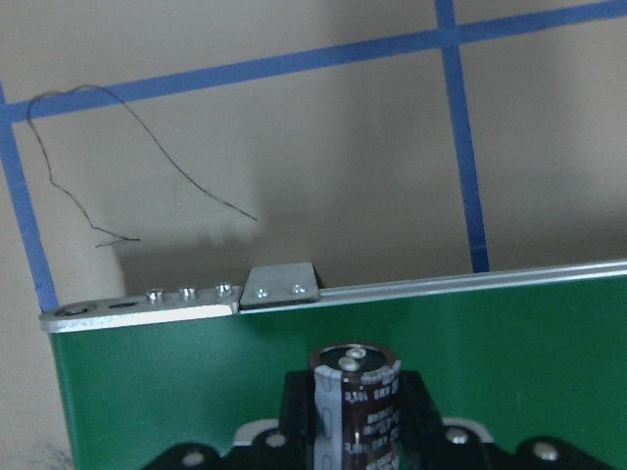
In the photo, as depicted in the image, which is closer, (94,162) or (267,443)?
(267,443)

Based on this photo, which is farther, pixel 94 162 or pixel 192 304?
pixel 94 162

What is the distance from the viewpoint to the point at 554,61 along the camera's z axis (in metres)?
0.249

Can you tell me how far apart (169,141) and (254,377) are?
0.437ft

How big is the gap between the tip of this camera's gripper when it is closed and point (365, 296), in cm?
4.6

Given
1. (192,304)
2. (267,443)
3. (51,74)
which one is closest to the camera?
(267,443)

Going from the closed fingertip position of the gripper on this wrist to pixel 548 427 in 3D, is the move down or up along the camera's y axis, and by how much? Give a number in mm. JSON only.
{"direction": "down", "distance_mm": 28}

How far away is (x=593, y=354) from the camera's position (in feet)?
0.654

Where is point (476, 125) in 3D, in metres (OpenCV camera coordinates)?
(0.088, -0.060, 0.251)

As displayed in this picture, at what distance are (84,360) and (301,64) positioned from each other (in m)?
0.176

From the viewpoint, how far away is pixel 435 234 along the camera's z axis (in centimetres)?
25.8

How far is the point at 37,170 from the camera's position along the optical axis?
24.2 cm

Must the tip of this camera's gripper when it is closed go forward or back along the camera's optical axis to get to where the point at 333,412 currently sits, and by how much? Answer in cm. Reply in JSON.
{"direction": "back", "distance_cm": 2.1}

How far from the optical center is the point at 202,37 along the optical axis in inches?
9.36

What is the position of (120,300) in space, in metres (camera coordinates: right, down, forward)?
(-0.087, 0.029, 0.200)

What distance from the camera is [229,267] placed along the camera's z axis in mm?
253

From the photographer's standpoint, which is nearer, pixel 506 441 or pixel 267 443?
pixel 267 443

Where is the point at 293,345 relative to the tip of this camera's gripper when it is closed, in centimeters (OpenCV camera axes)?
(-2.2, -1.2, 3.0)

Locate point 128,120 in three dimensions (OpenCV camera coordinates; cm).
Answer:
(-10.1, -6.0, 24.1)

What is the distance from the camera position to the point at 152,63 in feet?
0.781

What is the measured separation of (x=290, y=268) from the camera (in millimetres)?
243

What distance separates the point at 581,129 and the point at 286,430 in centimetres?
23.6

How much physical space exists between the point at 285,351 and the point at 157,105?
147 mm

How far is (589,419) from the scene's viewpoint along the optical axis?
0.663 ft

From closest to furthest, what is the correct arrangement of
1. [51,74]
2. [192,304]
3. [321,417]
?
[321,417] → [192,304] → [51,74]

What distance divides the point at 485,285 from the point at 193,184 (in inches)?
6.18

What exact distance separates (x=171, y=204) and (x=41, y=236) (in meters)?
0.073
